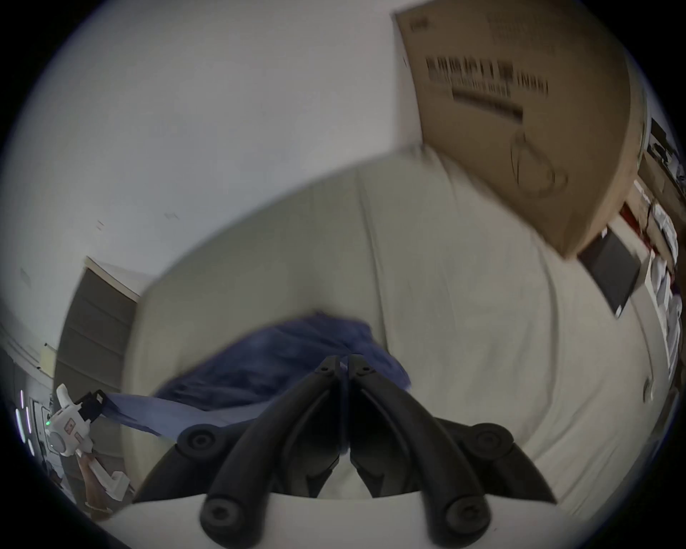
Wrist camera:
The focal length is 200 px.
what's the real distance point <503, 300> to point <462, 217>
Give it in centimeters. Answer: 18.3 centimeters
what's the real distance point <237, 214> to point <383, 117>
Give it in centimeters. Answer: 58.8 centimeters
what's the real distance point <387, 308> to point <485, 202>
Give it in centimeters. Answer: 32.2 centimeters
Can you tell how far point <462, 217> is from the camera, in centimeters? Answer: 34.5 centimeters
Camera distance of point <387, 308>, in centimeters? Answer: 29.4 centimeters
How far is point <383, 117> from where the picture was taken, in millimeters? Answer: 509 millimeters
